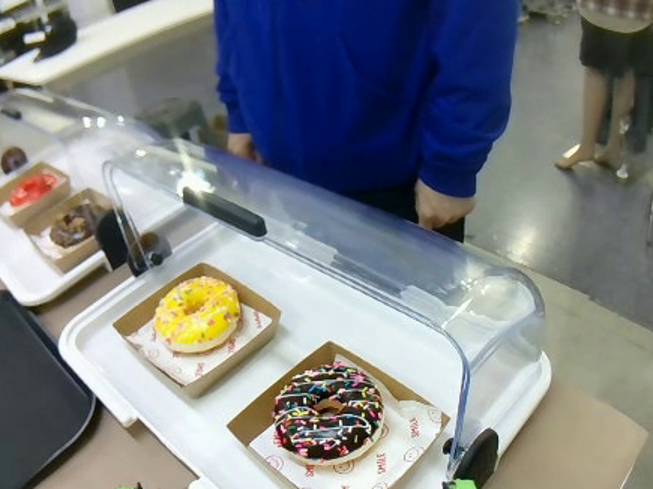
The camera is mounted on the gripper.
Tell me if the donut at pixel <326, 414> would slide into a 4cm opening without touching the sides.
A. Yes
B. No
B
